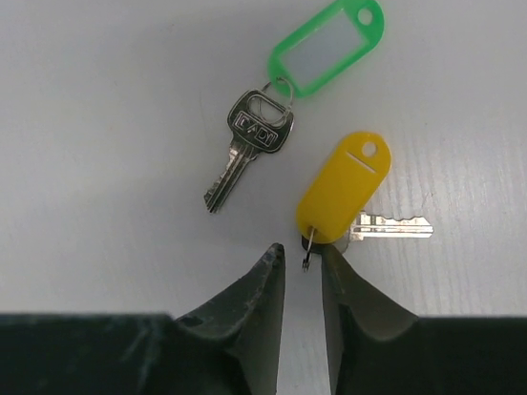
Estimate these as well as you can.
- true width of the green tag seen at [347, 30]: 2 cm
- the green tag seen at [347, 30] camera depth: 14 cm
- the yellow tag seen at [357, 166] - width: 2 cm
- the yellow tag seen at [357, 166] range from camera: 15 cm
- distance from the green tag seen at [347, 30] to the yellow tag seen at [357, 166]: 5 cm
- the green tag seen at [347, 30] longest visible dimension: 5 cm
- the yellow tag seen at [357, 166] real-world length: 5 cm
